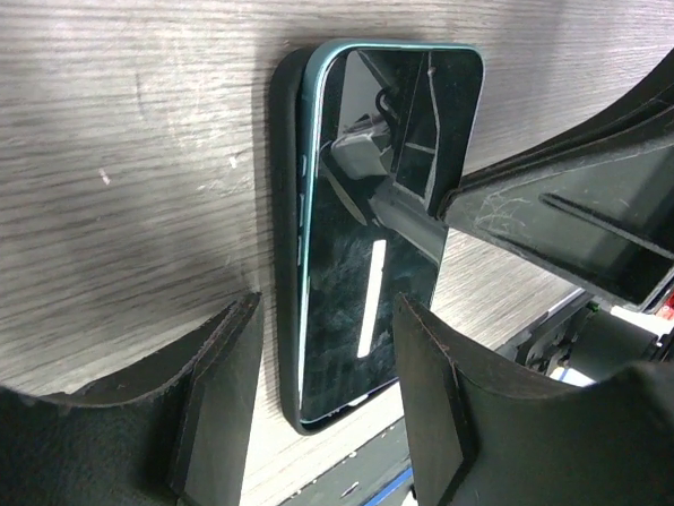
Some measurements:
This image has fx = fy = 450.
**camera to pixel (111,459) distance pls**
That's 53mm.

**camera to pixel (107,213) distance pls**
That's 111mm.

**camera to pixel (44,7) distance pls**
That's 87mm.

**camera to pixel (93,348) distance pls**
That's 122mm.

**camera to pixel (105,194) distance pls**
That's 109mm.

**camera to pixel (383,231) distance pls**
That's 157mm.

